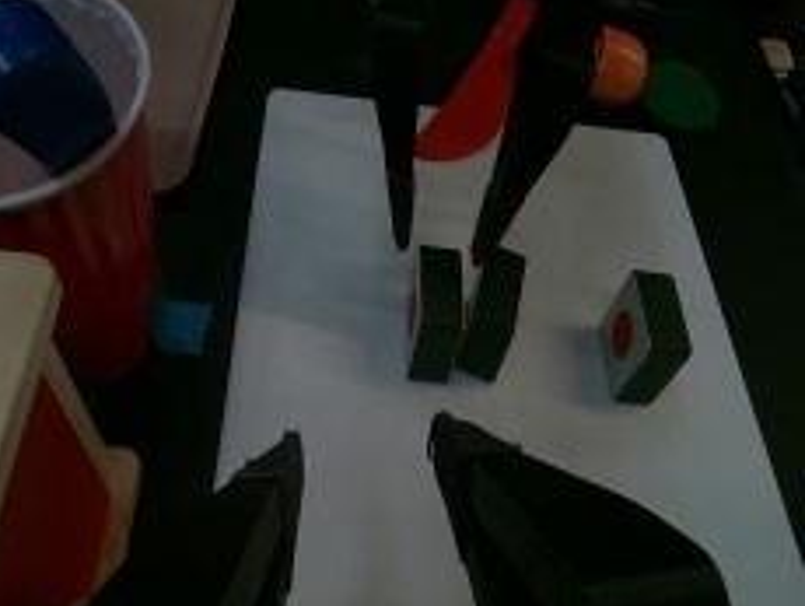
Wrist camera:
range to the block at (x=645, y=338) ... 23.8 cm
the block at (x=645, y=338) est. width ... 3.5 cm
